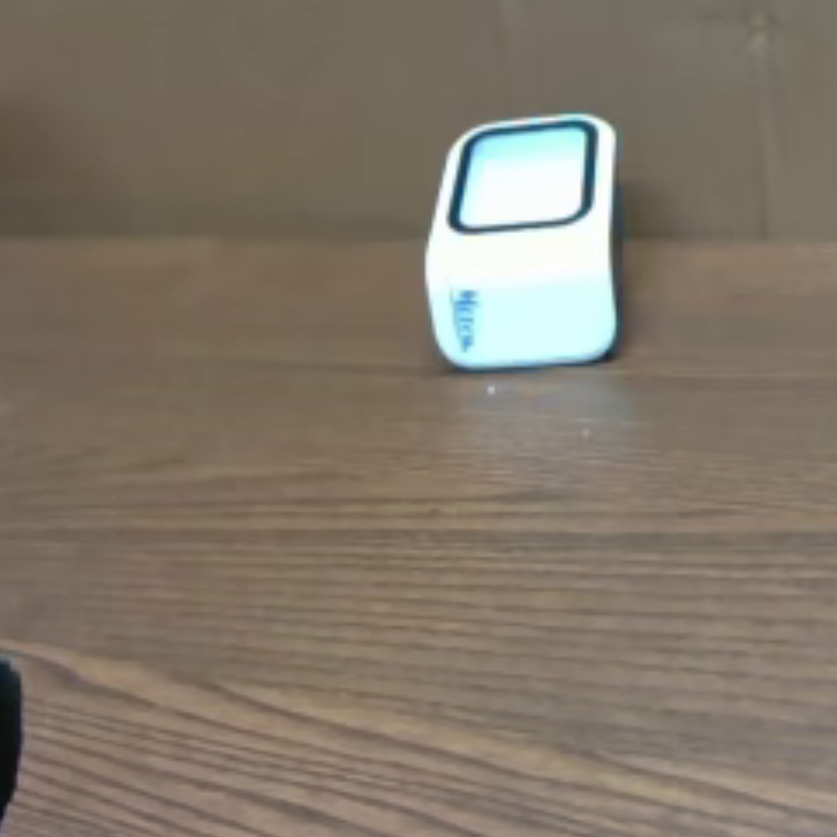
The estimated depth of the scanner @ x=523, y=240 from the camera is fifty-three centimetres.
The scanner @ x=523, y=240 is roughly nine centimetres across.
